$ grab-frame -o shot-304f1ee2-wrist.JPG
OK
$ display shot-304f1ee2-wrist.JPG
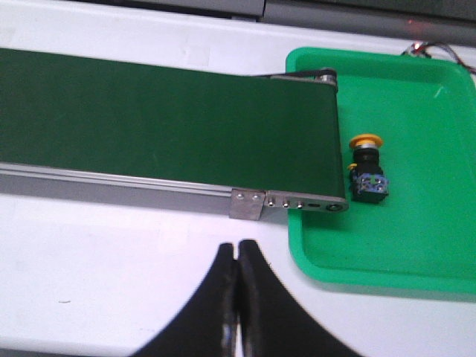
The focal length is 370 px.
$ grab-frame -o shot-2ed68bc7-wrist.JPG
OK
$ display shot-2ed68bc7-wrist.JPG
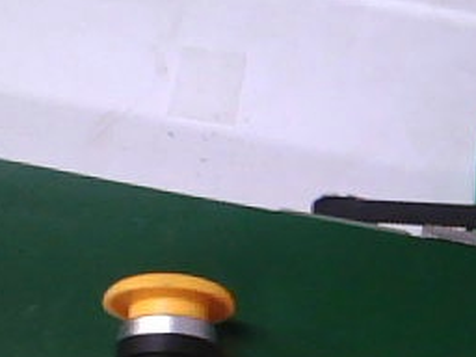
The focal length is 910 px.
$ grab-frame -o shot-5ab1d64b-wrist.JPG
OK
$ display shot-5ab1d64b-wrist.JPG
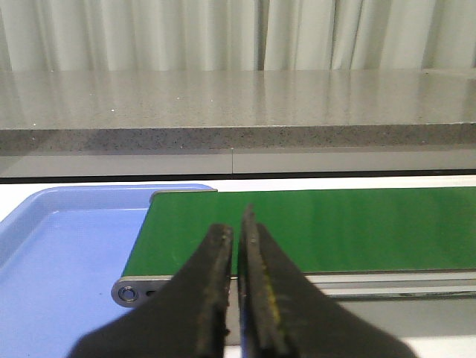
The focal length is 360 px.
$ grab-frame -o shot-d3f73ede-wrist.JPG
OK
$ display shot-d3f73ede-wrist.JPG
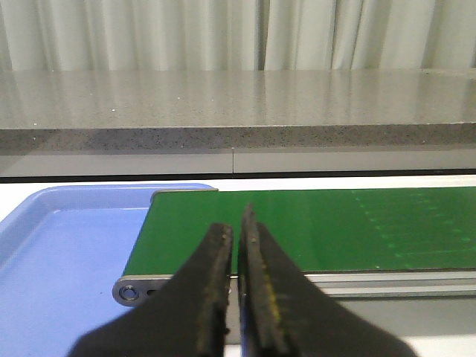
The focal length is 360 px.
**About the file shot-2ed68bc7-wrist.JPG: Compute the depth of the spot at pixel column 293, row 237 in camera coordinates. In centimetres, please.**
I'd say 30.3 cm.

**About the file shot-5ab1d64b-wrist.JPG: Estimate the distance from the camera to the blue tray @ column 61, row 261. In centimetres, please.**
Roughly 42.4 cm.

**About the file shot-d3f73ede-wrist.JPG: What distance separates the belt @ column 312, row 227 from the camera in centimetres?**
Approximately 36.7 cm.

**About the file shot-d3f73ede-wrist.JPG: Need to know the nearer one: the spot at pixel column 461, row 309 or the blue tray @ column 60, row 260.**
The spot at pixel column 461, row 309 sits closer.

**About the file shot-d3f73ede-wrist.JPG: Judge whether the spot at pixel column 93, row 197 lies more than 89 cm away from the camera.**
no

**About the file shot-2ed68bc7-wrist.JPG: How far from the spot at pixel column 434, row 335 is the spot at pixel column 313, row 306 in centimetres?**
Estimated: 4.0 cm.

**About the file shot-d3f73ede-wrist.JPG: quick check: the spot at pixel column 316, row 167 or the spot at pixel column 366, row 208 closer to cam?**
The nearer one is the spot at pixel column 366, row 208.

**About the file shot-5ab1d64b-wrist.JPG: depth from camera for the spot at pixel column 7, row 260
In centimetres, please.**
Depth: 42.1 cm.

